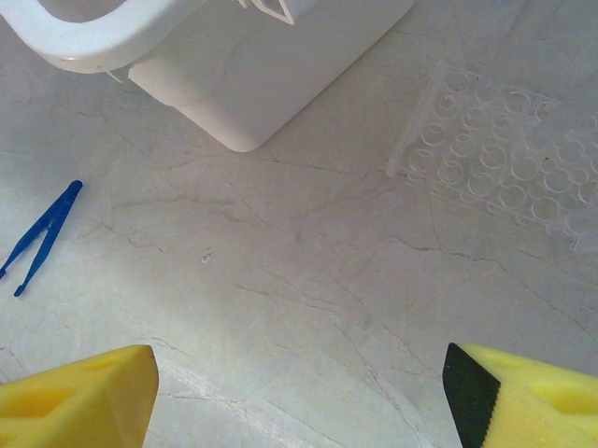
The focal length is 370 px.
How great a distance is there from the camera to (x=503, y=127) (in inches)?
8.89

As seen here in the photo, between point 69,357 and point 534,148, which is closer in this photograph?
point 534,148

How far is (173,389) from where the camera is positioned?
26.7cm

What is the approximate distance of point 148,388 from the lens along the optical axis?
0.089 meters

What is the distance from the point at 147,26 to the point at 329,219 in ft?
0.585

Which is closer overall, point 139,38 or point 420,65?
point 139,38

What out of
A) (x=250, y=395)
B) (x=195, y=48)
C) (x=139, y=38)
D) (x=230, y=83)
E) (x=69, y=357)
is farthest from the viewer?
(x=69, y=357)

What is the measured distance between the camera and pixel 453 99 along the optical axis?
23.3cm

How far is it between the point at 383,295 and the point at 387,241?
0.037m

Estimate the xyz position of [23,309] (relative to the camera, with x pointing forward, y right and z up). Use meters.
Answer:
(0.302, -0.225, -0.070)

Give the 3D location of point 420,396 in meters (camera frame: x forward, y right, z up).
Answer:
(0.236, 0.082, -0.111)

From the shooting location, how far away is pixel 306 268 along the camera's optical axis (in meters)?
0.264

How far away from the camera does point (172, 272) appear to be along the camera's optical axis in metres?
0.283

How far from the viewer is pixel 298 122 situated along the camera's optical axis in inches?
11.17

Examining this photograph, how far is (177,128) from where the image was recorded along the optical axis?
0.303 meters

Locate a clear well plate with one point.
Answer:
(505, 154)

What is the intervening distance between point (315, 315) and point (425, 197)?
4.47 inches

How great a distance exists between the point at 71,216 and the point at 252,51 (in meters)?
0.225
